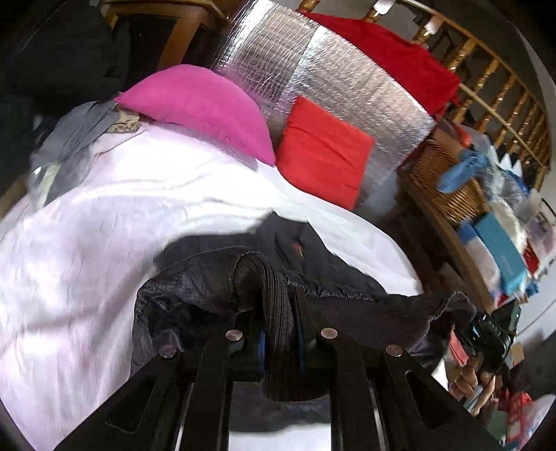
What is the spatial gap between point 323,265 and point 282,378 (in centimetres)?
38.2

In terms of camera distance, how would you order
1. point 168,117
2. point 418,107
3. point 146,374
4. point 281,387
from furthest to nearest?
point 418,107, point 168,117, point 281,387, point 146,374

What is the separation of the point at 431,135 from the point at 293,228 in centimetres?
89.4

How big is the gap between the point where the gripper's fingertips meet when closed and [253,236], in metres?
0.298

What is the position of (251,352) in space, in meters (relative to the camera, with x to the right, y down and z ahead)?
(-0.010, 0.043, 0.072)

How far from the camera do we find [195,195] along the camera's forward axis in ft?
1.446

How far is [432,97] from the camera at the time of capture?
25.98 inches

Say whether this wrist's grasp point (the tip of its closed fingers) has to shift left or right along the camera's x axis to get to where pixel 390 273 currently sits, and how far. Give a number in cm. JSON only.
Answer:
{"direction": "right", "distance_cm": 37.4}

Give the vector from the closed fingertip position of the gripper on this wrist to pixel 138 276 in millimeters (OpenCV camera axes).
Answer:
(-200, 20, 129)

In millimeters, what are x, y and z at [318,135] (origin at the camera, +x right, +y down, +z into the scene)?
(166, -413, 780)

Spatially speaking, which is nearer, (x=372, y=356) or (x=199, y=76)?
(x=372, y=356)

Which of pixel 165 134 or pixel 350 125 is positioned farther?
pixel 350 125

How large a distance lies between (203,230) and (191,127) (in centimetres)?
24.9

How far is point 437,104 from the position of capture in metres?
0.676

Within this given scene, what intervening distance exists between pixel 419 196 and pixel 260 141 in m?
0.799

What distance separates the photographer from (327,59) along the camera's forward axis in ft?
2.059

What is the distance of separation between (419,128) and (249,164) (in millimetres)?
891

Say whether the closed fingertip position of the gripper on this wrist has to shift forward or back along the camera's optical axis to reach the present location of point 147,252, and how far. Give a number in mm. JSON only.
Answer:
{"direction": "forward", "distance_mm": 164}

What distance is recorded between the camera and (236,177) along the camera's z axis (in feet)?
1.586

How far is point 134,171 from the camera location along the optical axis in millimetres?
382

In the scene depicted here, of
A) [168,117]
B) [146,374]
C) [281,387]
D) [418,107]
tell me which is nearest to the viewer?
[146,374]

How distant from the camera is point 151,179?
40.0 cm

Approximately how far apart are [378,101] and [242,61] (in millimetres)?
614

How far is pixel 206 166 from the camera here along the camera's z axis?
17.85 inches

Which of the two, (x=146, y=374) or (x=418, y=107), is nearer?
(x=146, y=374)

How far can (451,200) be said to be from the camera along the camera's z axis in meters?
0.643

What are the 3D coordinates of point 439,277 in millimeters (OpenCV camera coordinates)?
(824, 199, 843)
